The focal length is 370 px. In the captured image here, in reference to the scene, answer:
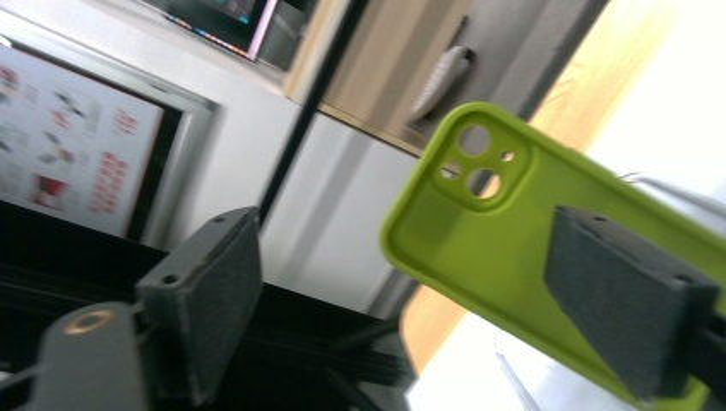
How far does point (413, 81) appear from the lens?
1.281m

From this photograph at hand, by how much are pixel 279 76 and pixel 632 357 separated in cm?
160.0

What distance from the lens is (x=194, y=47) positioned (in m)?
1.196

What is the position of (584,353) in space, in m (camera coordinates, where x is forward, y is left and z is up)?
(0.164, -0.098, -0.066)

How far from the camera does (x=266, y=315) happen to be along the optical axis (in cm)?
123.9

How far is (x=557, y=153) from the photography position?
0.468 feet

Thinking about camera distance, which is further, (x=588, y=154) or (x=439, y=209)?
(x=588, y=154)

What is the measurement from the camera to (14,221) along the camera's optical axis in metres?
0.937

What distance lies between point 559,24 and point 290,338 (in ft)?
4.656

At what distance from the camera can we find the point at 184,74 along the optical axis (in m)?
1.090

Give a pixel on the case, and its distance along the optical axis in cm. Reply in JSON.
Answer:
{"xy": [495, 232], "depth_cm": 15.8}

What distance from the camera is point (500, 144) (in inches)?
5.83

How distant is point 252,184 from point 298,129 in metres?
0.416

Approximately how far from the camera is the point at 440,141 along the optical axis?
14.7 cm

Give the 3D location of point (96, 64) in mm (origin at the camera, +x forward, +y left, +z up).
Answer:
(1025, 746, 394)

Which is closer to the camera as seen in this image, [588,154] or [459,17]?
[588,154]

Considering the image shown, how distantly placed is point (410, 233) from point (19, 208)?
1174 millimetres

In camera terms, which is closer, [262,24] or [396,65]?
[396,65]
